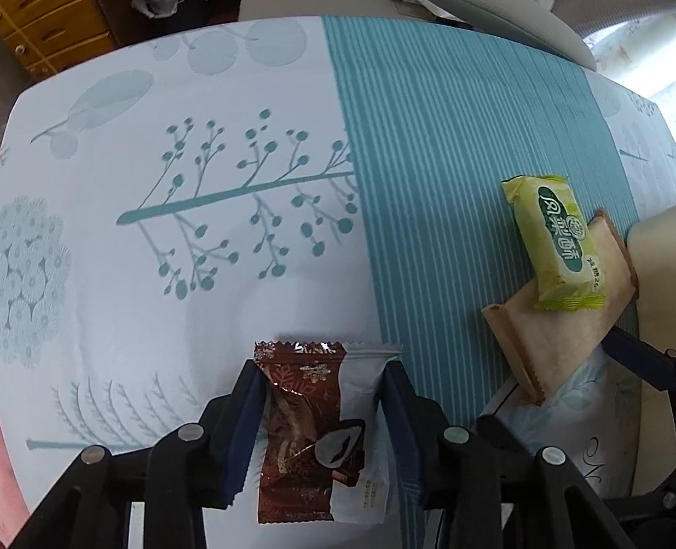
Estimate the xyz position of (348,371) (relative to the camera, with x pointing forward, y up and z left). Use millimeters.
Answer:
(113, -34, -4)

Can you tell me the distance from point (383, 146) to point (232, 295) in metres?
0.096

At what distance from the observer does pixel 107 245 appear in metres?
0.123

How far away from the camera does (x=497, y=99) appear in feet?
0.561

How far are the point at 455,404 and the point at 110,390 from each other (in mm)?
153

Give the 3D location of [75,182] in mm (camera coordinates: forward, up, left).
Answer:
(124, 47, 128)

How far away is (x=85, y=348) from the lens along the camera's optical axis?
115mm

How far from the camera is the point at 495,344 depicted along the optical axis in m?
0.145

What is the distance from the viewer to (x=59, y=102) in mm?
128

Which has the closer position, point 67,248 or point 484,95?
point 67,248

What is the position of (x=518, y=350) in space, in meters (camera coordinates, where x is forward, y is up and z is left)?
(0.134, -0.033, -0.081)

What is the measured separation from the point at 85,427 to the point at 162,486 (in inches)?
3.84

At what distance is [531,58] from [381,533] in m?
0.323

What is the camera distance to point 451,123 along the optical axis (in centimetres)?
16.1

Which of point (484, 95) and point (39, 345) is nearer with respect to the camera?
point (39, 345)

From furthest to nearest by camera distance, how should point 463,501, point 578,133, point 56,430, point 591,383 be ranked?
point 578,133 > point 591,383 > point 56,430 > point 463,501

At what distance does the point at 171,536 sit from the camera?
0.136ft

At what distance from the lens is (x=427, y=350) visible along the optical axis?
13.9cm

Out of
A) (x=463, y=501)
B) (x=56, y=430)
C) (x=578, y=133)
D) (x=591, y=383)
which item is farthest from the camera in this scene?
(x=578, y=133)

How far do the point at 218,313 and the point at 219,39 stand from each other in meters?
0.152

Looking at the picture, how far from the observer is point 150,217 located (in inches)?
5.06

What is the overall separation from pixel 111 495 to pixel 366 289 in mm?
117
